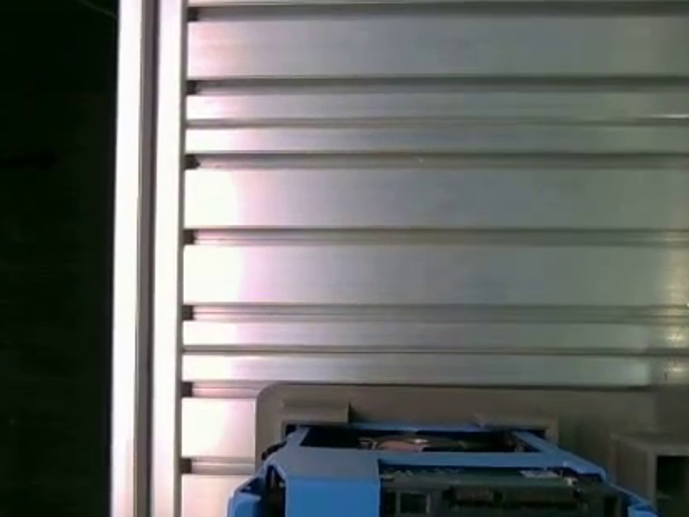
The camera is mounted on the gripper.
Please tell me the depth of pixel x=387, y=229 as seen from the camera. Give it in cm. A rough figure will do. about 34 cm
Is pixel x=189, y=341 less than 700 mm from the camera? yes
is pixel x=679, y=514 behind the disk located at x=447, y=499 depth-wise yes
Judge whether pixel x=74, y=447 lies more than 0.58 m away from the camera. yes
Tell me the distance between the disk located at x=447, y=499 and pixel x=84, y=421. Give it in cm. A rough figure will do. about 109 cm
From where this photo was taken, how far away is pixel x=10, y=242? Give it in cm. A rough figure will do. about 118 cm
